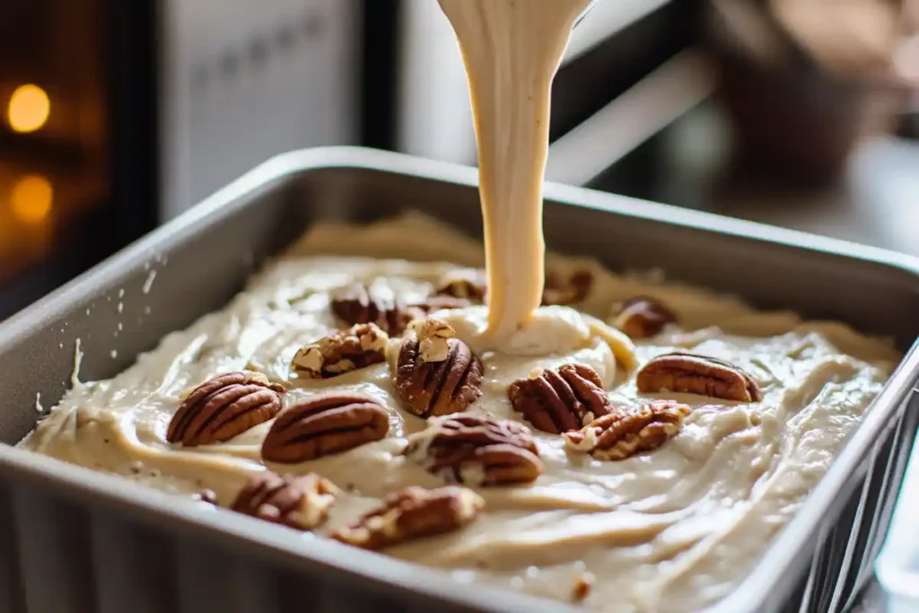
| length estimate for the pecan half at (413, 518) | 1.3 inches |
